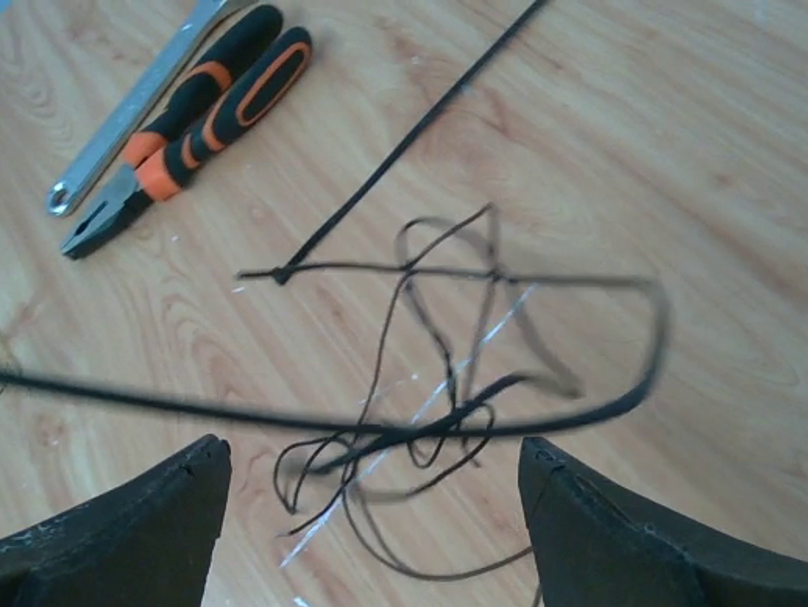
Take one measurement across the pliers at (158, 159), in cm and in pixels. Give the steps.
Real span ~ 19.2 cm
Edges: (64, 254), (290, 28)
Span in pixels = sqrt((290 - 64)**2 + (254 - 28)**2) = 320 px
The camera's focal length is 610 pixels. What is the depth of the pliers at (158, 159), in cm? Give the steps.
Depth = focal length * real span / span in pixels = 610 * 19.2 / 320 = 36.6 cm
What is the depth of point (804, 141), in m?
0.250
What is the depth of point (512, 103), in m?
0.308
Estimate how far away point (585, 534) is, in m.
0.104
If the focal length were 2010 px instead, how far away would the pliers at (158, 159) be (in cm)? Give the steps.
Depth = focal length * real span / span in pixels = 2010 * 19.2 / 320 = 120.6 cm
